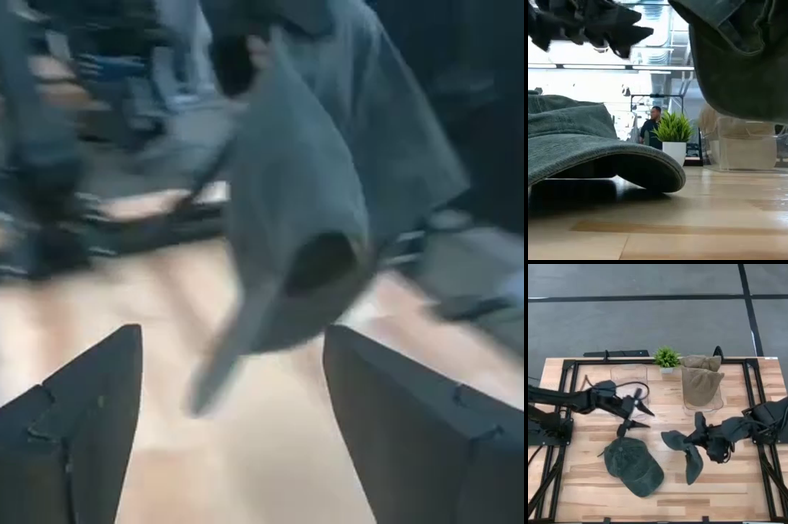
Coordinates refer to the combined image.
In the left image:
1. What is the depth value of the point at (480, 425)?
2.6 inches
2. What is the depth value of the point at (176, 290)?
21.0 inches
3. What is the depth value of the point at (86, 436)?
2.5 inches
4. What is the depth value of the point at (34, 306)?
19.7 inches
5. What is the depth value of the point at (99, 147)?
131.5 inches
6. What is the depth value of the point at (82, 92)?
62.8 inches
